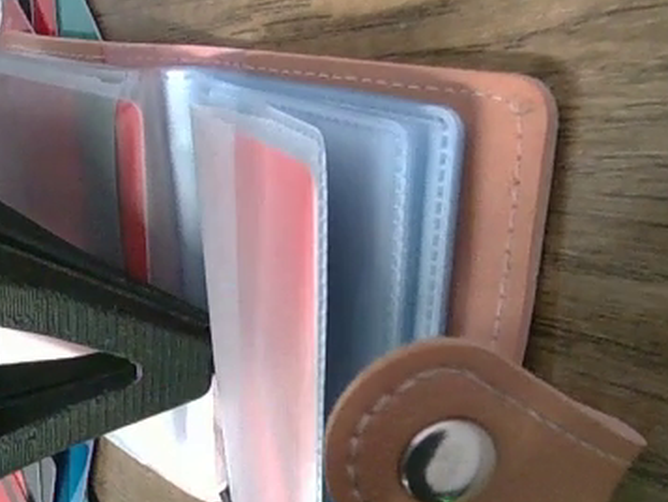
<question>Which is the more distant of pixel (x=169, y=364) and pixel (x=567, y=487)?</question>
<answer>pixel (x=169, y=364)</answer>
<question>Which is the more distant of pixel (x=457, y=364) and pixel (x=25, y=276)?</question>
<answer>pixel (x=25, y=276)</answer>
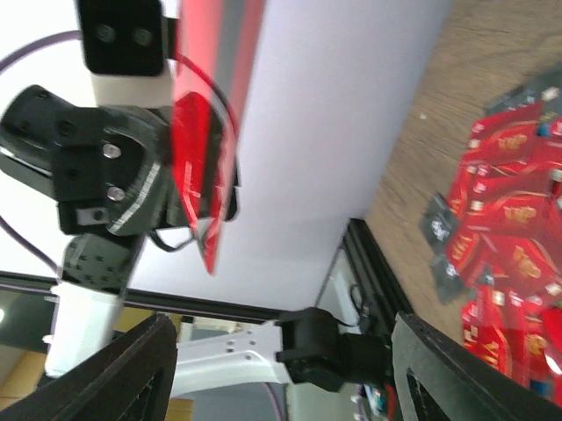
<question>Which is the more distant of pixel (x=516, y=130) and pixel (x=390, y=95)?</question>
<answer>pixel (x=390, y=95)</answer>
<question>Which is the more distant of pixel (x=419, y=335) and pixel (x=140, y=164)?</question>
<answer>pixel (x=140, y=164)</answer>
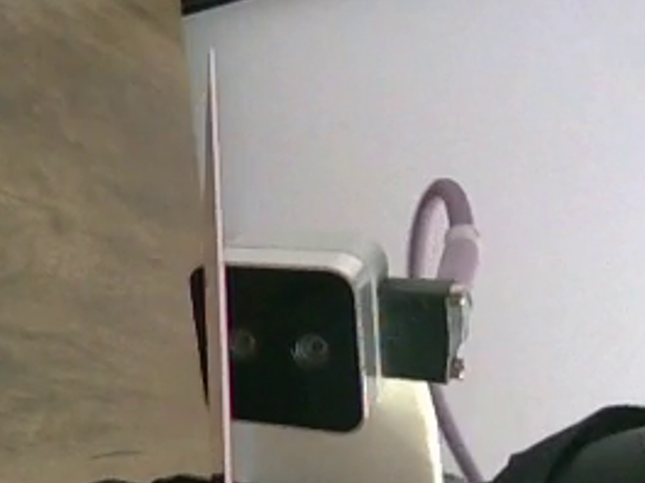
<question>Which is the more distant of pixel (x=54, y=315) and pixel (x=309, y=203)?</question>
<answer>pixel (x=309, y=203)</answer>
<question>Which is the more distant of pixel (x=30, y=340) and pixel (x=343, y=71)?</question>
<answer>pixel (x=343, y=71)</answer>
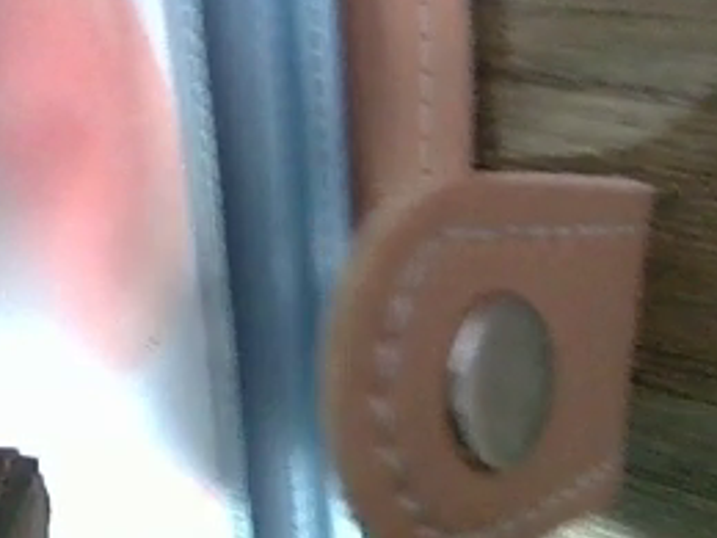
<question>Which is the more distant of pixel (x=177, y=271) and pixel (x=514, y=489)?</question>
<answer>pixel (x=177, y=271)</answer>
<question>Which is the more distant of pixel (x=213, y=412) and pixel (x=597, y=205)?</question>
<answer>pixel (x=213, y=412)</answer>
